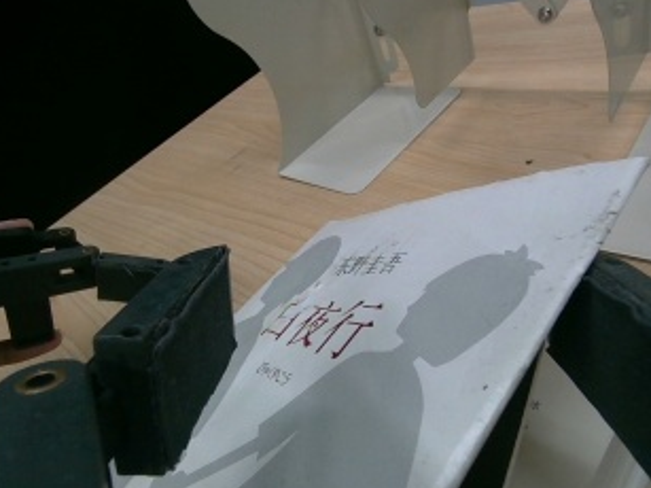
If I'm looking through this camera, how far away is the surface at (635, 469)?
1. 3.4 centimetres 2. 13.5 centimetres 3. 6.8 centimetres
2.
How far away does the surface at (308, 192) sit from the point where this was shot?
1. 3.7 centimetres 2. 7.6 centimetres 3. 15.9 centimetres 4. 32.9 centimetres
4.
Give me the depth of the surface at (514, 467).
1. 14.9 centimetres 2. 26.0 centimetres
1.
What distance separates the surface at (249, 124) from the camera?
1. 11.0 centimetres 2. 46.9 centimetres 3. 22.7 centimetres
2.
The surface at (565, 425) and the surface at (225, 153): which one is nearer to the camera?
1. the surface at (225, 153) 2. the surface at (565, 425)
2.
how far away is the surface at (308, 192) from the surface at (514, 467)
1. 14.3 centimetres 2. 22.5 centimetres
2.
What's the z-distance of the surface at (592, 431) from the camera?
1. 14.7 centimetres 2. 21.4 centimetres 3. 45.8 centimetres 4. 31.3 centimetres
1.
